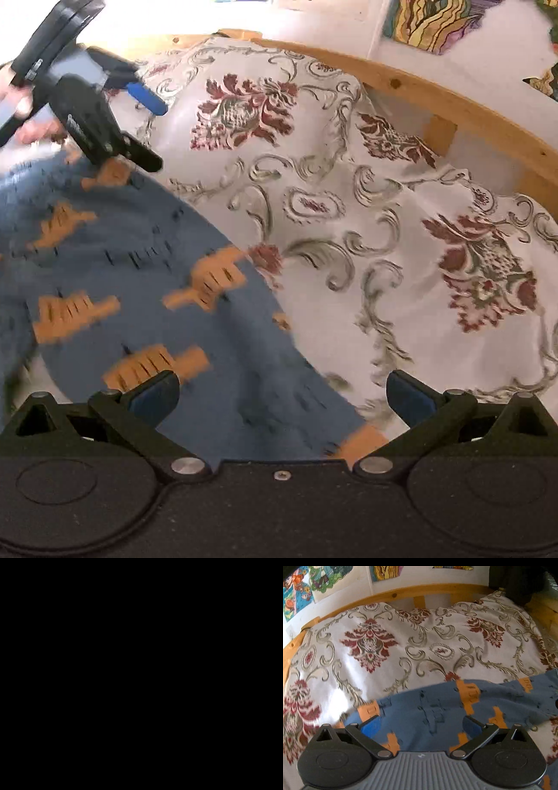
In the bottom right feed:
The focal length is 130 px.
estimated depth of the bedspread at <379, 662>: 31.5 centimetres
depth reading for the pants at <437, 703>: 25.6 centimetres
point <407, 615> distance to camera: 43.8 centimetres
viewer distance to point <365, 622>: 34.7 centimetres
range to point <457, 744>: 20.4 centimetres
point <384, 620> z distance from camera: 37.5 centimetres
